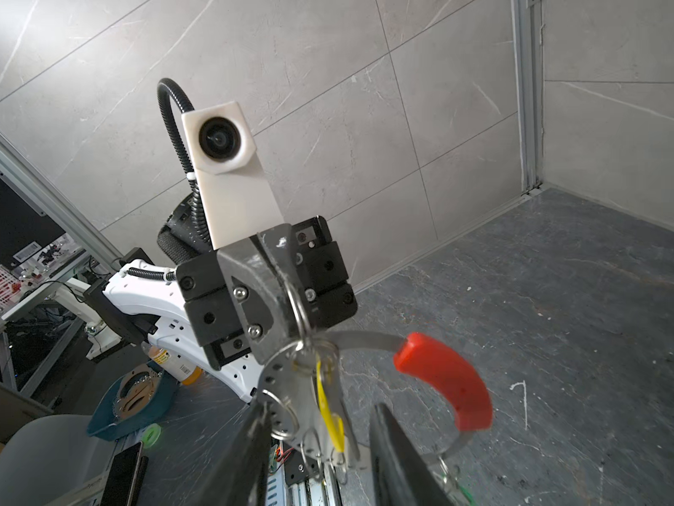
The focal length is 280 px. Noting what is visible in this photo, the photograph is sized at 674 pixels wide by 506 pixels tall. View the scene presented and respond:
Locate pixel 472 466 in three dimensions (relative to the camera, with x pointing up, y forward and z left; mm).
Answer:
(-281, 411, -189)

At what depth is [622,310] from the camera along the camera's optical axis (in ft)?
1.57

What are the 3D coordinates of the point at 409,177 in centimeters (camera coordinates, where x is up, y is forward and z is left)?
(18.0, 73.6, -18.2)

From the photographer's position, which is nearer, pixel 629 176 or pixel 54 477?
pixel 629 176

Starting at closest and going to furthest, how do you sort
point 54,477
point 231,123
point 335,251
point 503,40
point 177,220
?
point 231,123
point 335,251
point 177,220
point 503,40
point 54,477

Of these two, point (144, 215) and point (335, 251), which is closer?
point (335, 251)

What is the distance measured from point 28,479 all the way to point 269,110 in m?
1.14

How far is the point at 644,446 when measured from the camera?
365 mm

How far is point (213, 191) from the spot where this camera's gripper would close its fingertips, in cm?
12.9

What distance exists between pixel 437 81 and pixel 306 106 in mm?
299

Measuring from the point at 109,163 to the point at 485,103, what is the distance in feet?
2.77

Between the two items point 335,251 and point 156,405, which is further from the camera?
point 156,405

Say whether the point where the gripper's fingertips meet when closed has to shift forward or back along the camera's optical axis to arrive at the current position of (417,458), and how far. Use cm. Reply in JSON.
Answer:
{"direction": "back", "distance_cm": 2.6}

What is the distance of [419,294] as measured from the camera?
0.67 m

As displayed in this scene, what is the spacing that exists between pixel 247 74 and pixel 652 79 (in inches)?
27.27

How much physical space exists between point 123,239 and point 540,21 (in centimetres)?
100.6

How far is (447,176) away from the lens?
759 mm

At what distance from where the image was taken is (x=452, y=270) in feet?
2.24

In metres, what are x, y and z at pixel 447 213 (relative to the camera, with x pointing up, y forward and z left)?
(0.102, 0.814, -0.305)

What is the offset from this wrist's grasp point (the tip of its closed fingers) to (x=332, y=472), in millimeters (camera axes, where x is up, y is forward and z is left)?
(-291, 376, 1)

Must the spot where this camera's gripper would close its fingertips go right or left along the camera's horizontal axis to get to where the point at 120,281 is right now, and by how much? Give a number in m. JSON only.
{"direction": "left", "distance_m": 0.301}

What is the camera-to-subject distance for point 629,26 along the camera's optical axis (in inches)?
19.50

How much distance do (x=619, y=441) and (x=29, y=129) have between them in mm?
1030

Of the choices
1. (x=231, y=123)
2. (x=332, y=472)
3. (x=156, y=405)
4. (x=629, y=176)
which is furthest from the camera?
(x=156, y=405)

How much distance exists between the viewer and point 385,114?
649mm

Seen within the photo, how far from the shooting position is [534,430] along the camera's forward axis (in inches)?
16.28

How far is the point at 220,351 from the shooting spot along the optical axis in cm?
17.1
